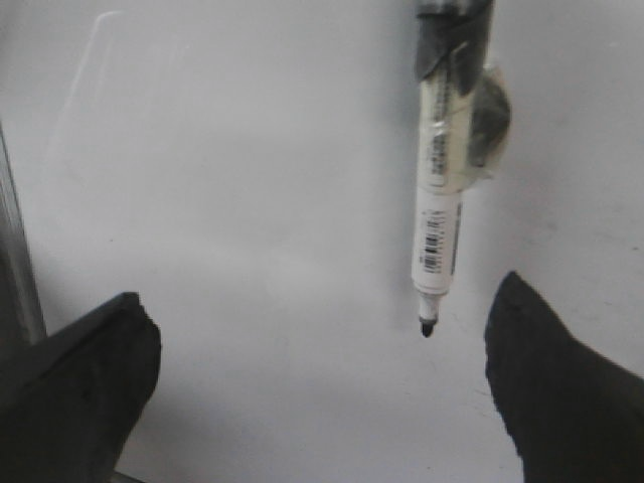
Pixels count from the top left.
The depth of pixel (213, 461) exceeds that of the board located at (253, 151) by 9.0 centimeters.
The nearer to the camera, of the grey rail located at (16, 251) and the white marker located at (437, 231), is the white marker.
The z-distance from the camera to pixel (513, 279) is 10.2 centimeters.
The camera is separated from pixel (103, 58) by 21.9 centimeters.
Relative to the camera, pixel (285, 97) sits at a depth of 19.7 centimeters.
